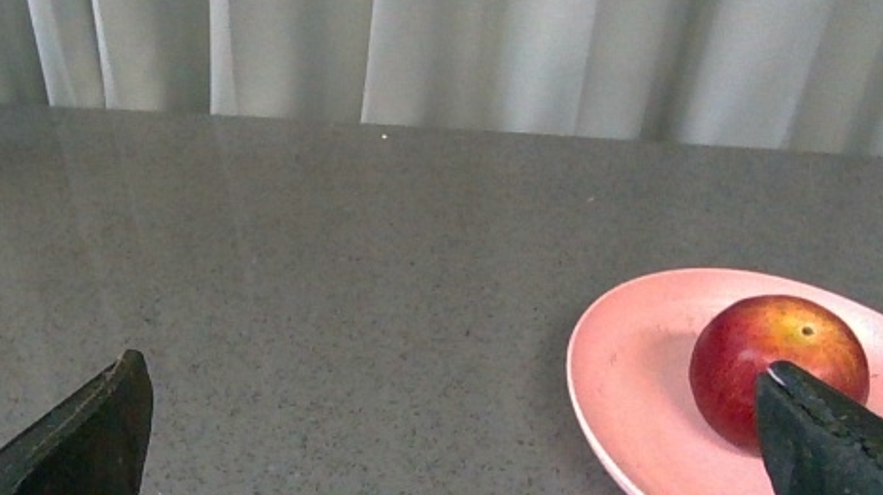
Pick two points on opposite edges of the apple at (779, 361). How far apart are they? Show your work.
Physical size ~ 7.8 cm
Edge pixels: (697, 401), (849, 329)
Apparent size = sqrt((849 - 697)**2 + (401 - 329)**2) = 168 px
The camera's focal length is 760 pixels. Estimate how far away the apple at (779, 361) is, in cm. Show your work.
Depth = focal length * physical size / apparent size = 760 * 7.8 / 168 = 35.3 cm
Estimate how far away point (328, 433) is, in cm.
40.2
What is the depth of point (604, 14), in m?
0.645
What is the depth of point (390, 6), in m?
0.661
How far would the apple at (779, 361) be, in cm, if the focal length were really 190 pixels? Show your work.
Depth = focal length * physical size / apparent size = 190 * 7.8 / 168 = 8.8 cm
